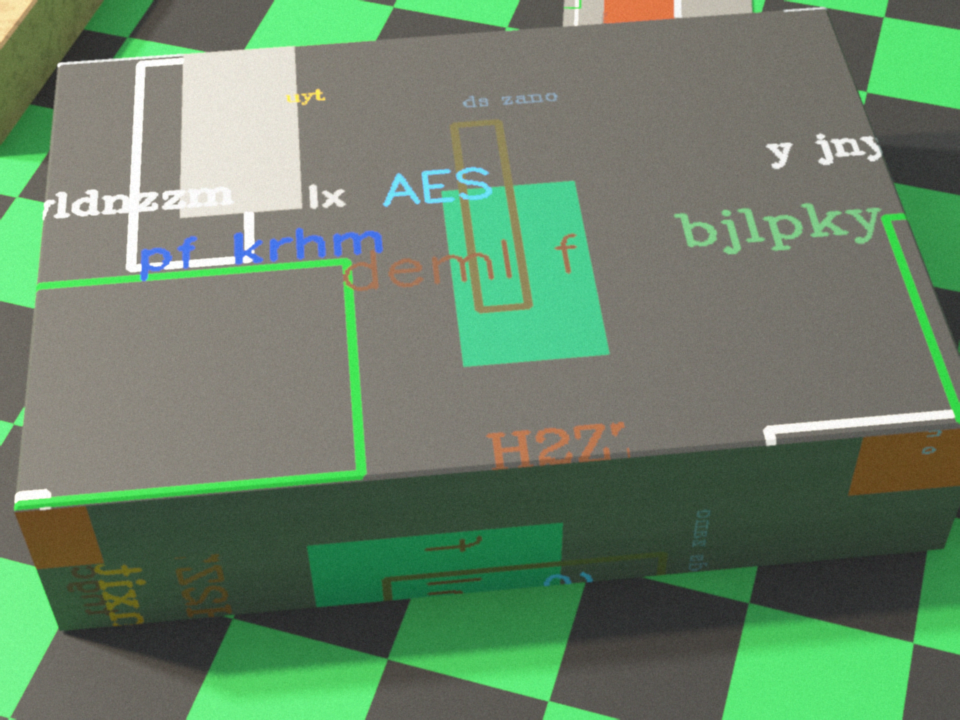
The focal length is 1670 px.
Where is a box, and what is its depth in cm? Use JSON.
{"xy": [474, 321], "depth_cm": 34.4}
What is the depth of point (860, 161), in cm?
37.4
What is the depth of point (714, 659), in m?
0.341
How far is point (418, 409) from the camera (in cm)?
32.9
